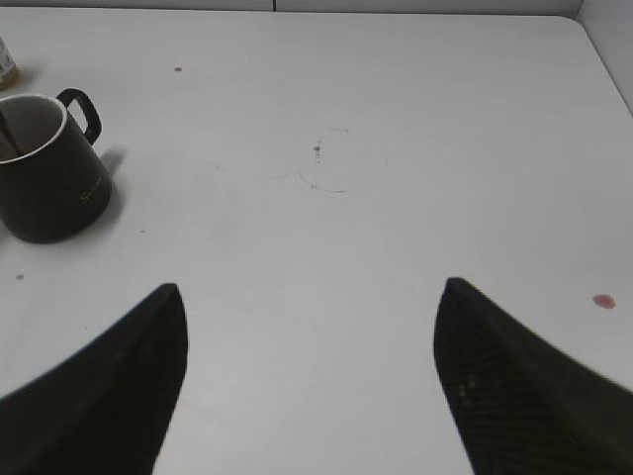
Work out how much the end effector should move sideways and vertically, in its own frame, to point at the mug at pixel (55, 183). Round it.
0.19 metres to the left; 0.05 metres down

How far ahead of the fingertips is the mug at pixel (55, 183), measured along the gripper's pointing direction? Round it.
about 0.24 metres

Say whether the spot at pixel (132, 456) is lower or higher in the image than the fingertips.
lower

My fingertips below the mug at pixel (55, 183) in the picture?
yes

